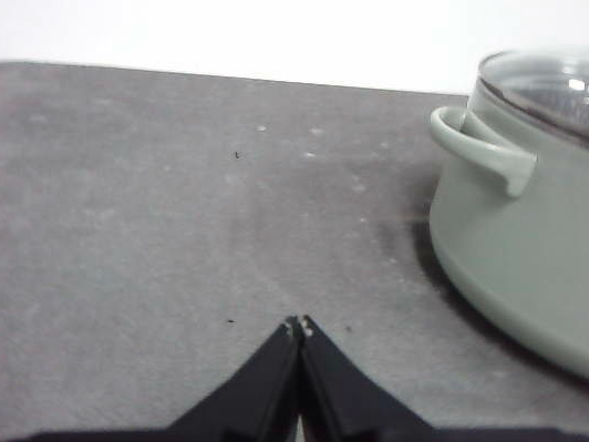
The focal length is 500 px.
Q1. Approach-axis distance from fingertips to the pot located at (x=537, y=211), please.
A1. 5.3 inches.

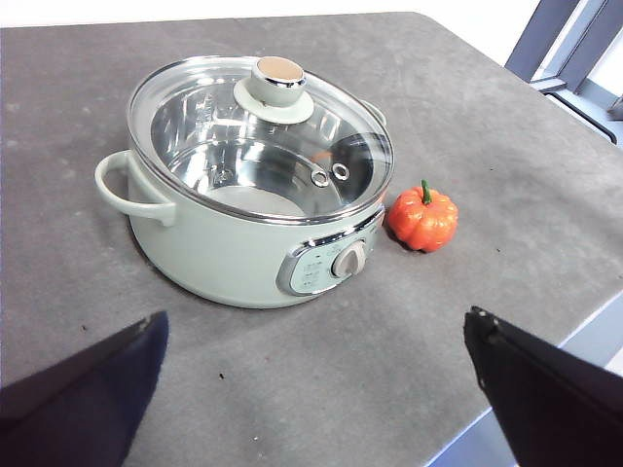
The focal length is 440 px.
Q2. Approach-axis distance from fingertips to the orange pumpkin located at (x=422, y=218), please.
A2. 14.8 inches.

